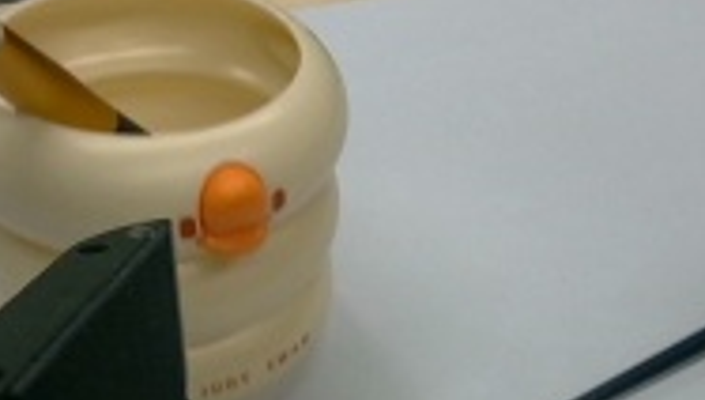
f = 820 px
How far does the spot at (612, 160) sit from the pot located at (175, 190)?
I'd say 246 millimeters.
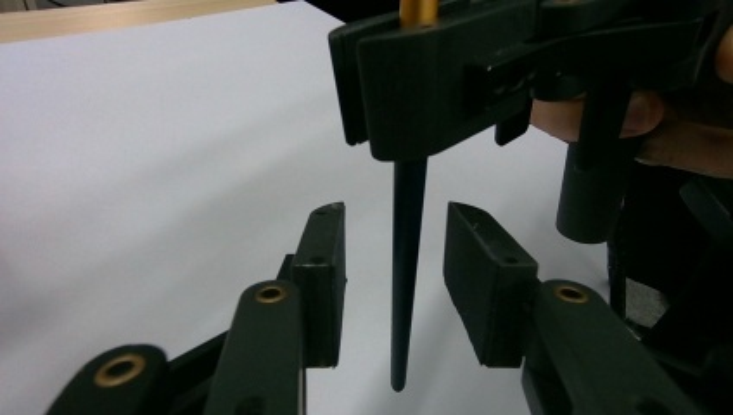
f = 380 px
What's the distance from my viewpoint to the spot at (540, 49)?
Maybe 83 millimeters.
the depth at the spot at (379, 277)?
246 millimeters from the camera.
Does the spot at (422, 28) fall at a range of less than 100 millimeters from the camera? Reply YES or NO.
YES.
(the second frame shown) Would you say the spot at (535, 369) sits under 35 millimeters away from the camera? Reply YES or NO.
NO.
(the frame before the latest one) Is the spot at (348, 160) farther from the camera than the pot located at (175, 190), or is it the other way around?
The spot at (348, 160) is the more distant one.
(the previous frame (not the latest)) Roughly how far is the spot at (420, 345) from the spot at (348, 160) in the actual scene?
~104 millimeters
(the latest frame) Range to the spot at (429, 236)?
285 millimeters from the camera.
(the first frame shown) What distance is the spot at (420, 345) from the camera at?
I'd estimate 275 millimeters.
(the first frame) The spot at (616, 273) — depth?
That's 312 millimeters.
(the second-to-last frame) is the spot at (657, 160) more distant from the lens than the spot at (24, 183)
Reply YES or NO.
YES.
